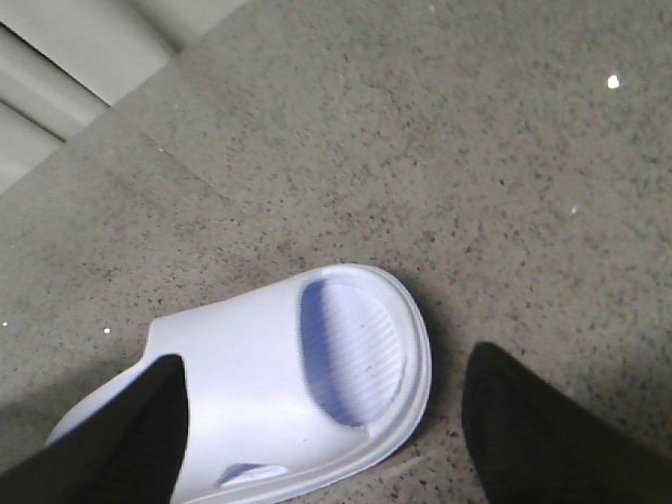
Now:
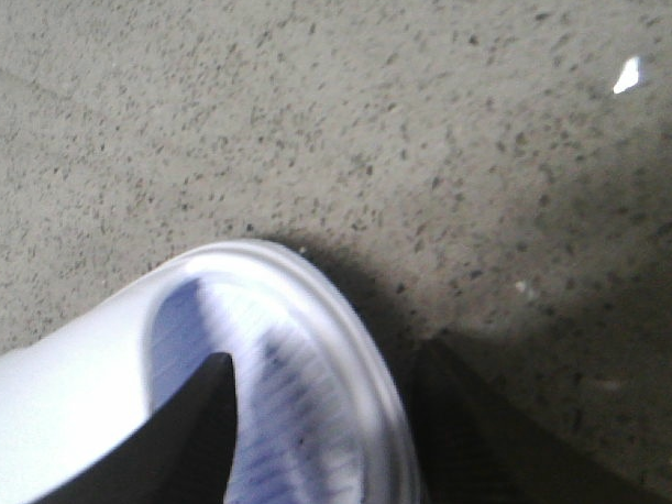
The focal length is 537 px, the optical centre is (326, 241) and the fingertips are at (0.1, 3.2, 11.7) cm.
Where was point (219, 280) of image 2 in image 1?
[339, 282]
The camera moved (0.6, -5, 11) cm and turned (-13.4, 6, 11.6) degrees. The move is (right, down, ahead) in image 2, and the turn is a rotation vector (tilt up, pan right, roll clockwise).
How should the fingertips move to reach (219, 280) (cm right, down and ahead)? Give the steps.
In image 1: (339, 282)
Lens distortion: small
Without the rotation = (339, 282) rotated by (13.4, -6, -11.6) degrees = (278, 159)
Disparity in y = 159 - 280 = -121 px
Pixels from centre = 159 - 241 = -82 px
Depth = (focal length × move down - pixels from centre × move ahead) / disparity = (537 × (-5) - (-82) × 11) / (-121) = (-2685 - (-902)) / (-121) = -1783 / (-121) = 14.7 cm
Right of the camera = (x - centre x) × depth / focal length = (219 - 326) × 14.7 / 537 = -2.9 cm
Down from the camera = (y - centre y) × depth / focal length = (280 - 241) × 14.7 / 537 = 1.1 cm
Offset = (right, down, depth) - fingertips = (-2.9, 1.1, 14.7) - (0.1, 3.2, 11.7) = (-3.0, -2.1, 3.0) cm
Between the fingers? no
